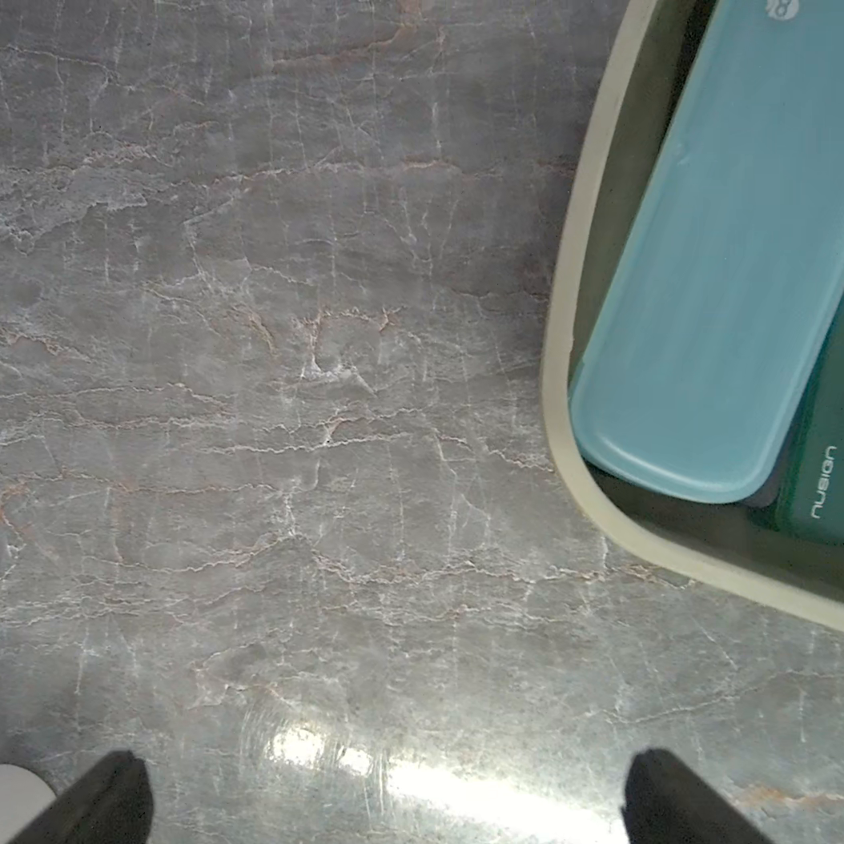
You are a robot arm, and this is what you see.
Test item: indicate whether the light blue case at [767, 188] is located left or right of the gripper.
Right.

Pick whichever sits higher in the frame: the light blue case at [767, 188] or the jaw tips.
The light blue case at [767, 188].

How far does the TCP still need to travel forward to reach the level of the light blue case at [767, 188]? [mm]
151 mm.

